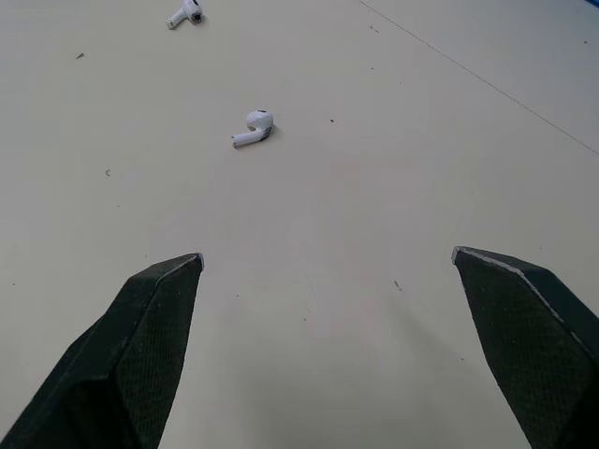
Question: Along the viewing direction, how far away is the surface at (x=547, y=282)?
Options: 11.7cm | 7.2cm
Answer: 7.2cm

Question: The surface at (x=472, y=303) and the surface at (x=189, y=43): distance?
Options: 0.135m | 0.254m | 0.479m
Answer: 0.254m

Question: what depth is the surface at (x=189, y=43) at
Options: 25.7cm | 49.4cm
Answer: 25.7cm

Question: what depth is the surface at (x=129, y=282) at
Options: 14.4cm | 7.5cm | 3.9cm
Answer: 7.5cm

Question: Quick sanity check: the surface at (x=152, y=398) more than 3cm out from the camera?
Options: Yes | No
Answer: Yes

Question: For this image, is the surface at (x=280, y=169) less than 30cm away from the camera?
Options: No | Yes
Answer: Yes

